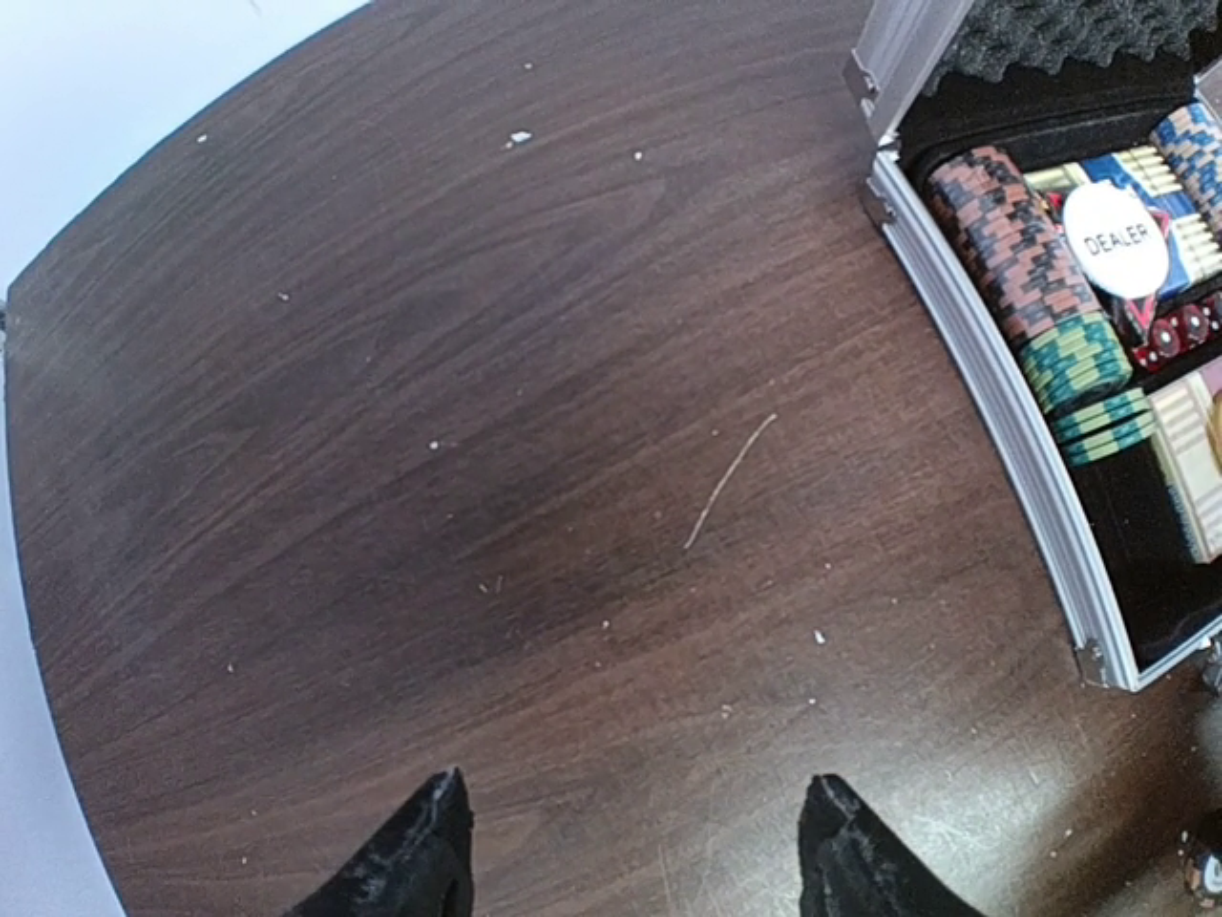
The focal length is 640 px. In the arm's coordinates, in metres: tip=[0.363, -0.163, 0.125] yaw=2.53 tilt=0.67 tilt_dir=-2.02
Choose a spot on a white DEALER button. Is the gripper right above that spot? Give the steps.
White DEALER button: at (1117, 243)
Where the gripper would land: (678, 716)
Error right in the picture ≈ 0.167 m
Error up in the picture ≈ 0.154 m
Picture right, in the arm's axes = (cos(yaw), sin(yaw)) = (cos(2.53), sin(2.53)) = (-0.819, 0.574)
Picture up, in the arm's axes = (-sin(yaw), cos(yaw)) = (-0.574, -0.819)
Move = error right · picture right + error up · picture up = 0.167 · (-0.819, 0.574) + 0.154 · (-0.574, -0.819) = (-0.225, -0.030) m
Goal = tip + move = (0.363, -0.163) + (-0.225, -0.030) = (0.138, -0.193) m
Distance to move = √((-0.225)² + (-0.030)²) = 0.227 m
Lined up (within 0.02 m)? 0.227 ≥ 0.02, so no
